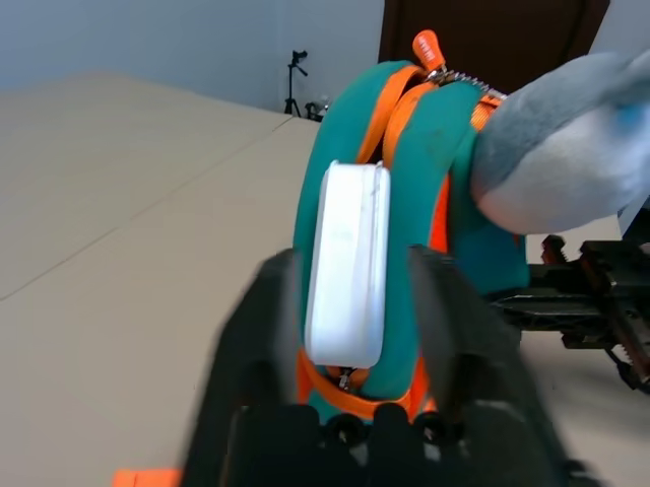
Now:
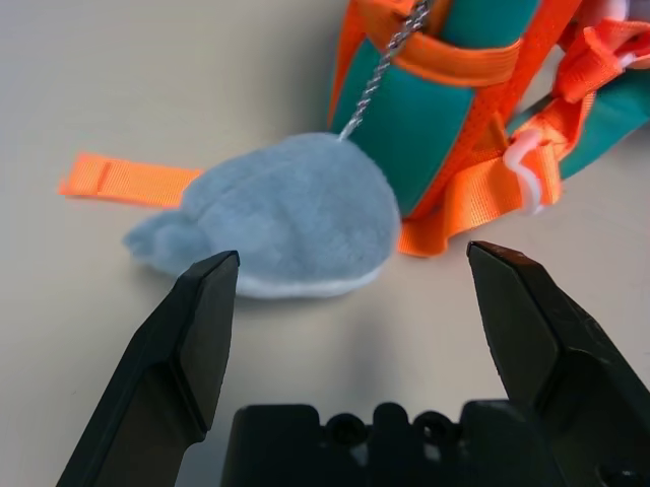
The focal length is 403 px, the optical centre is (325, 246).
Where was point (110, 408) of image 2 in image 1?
on the gripper
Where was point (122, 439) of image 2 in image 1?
on the gripper
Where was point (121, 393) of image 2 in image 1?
on the gripper
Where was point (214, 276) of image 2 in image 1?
on the gripper
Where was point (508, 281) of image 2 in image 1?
on the gripper
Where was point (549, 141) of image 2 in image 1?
hidden
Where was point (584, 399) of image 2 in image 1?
on the gripper
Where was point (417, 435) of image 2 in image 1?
on the gripper
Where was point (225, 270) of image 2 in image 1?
on the gripper
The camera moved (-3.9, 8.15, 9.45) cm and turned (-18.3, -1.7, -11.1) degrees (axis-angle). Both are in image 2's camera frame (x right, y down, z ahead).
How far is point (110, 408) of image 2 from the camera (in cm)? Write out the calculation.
Match in image 1: it moves with the camera, so can't triangulate
Estimated depth ≈ 6.7 cm
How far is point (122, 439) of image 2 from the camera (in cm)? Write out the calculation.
Match in image 1: it moves with the camera, so can't triangulate
Estimated depth ≈ 6.4 cm
